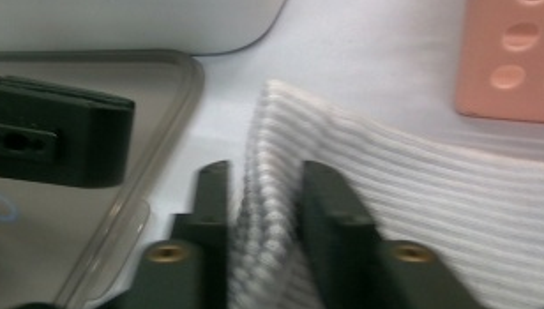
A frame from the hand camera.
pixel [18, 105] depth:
8.7 centimeters
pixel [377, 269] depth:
7.1 centimeters
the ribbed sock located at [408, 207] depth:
11.7 centimeters
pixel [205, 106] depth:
19.3 centimeters
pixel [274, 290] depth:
9.0 centimeters
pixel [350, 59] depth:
19.5 centimeters
